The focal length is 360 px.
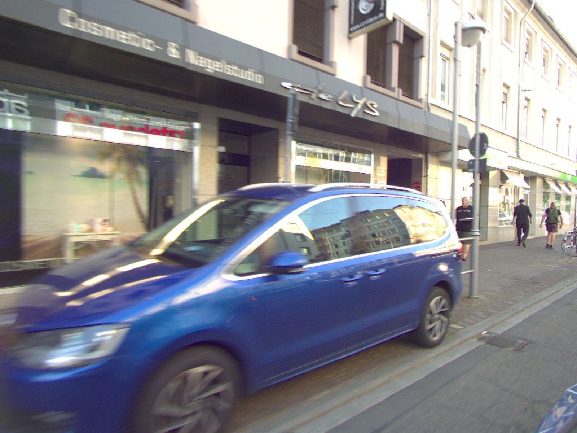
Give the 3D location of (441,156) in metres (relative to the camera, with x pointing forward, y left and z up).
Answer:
(12.12, -5.21, 1.98)

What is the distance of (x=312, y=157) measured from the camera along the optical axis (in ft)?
30.2

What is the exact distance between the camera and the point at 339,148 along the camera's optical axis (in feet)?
32.3

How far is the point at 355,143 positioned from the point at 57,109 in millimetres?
6498

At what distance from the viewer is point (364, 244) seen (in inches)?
125

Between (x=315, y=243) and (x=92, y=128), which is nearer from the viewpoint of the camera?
(x=315, y=243)

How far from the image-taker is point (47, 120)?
4.97m

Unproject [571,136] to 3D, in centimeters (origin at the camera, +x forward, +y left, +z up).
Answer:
(2410, -1918, 523)

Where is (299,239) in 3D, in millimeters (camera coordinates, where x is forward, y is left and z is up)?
(3721, -109, -224)

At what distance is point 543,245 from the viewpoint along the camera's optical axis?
14.4 metres

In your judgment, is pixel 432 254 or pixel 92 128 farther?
pixel 92 128

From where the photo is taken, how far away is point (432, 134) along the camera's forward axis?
352 inches

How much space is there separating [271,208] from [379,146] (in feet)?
25.0

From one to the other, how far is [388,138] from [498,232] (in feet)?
29.8

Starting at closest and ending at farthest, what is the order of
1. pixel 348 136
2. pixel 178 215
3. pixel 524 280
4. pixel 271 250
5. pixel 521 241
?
pixel 178 215
pixel 271 250
pixel 524 280
pixel 348 136
pixel 521 241

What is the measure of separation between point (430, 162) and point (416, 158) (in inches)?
19.3

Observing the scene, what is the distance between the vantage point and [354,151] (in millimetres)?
10296

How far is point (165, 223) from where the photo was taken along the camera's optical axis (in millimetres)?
3557

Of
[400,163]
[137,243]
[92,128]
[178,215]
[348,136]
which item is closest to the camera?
[137,243]

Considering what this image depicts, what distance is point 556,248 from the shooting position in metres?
13.6

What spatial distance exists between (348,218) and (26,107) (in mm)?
5114

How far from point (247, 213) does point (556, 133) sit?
2483 cm
